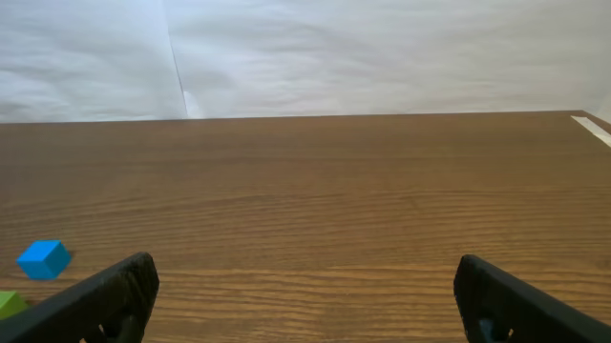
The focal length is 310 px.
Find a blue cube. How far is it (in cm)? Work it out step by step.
Position in the image: (43, 261)
Opposite edges: (30, 245), (59, 273)
Size in the image = √((59 - 30)² + (273 - 245)²) = 40 px
Real size ≈ 4.0 cm
Depth = focal length × real size / size in the image = 310 × 4.0 / 40 = 31.0 cm
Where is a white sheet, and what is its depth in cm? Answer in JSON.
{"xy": [88, 68], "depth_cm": 57.5}
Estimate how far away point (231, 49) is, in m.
0.558
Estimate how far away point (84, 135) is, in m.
0.575
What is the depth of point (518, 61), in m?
0.577
